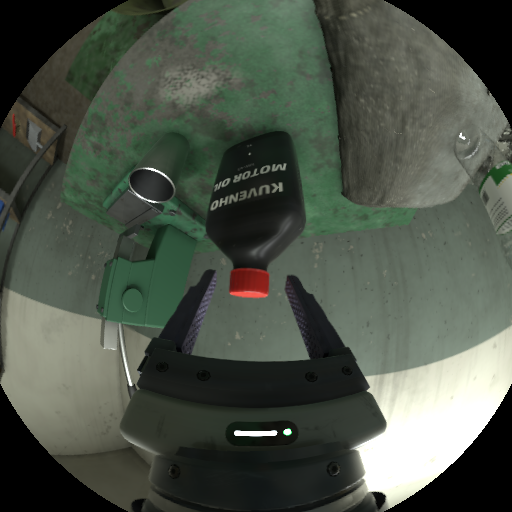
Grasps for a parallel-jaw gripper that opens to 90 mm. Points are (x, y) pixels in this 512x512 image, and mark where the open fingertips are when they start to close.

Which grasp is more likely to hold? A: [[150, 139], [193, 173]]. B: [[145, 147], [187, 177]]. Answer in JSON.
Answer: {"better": "B", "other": "slips"}

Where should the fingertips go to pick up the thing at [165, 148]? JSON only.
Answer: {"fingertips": [[133, 160], [183, 184]]}

